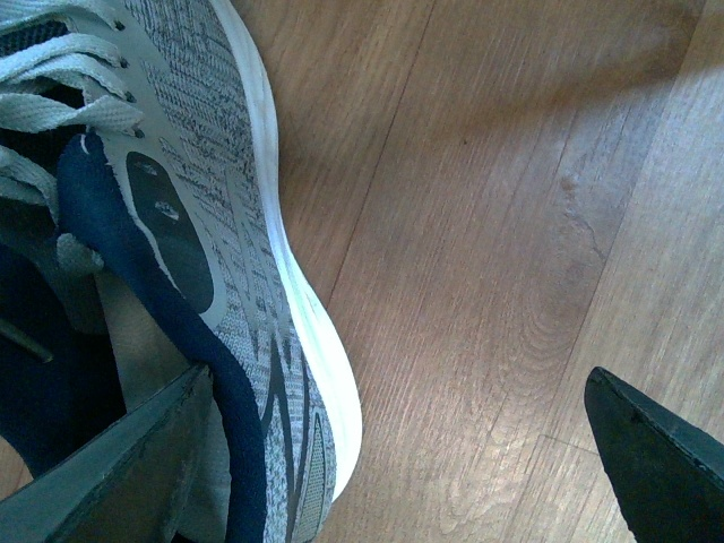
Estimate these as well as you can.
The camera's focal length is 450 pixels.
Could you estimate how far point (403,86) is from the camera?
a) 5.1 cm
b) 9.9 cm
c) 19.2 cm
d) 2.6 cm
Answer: c
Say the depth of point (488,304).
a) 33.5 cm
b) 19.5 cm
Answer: b
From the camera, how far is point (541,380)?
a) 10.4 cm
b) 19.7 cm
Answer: b
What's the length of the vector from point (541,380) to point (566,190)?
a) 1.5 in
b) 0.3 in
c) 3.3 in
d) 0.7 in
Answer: c
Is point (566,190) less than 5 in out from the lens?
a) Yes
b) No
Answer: b
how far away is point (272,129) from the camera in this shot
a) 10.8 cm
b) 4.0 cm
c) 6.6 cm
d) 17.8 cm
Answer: d
